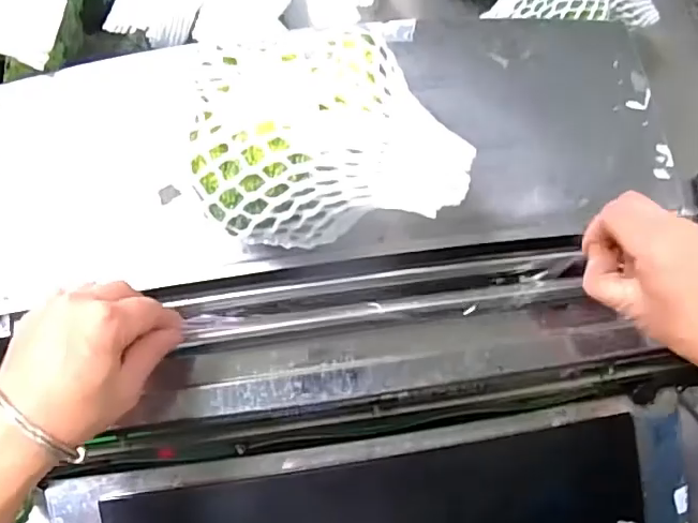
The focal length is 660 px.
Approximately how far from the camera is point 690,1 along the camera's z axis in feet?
2.397

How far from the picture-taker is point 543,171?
1.437 feet

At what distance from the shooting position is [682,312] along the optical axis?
1.055 feet

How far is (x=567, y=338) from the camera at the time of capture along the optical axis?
1.498 feet

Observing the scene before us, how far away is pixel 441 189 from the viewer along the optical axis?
32.5 cm

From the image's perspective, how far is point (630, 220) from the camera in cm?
35.2

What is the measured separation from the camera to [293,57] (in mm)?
355

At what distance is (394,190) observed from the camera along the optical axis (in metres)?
0.316

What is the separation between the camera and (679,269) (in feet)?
1.055
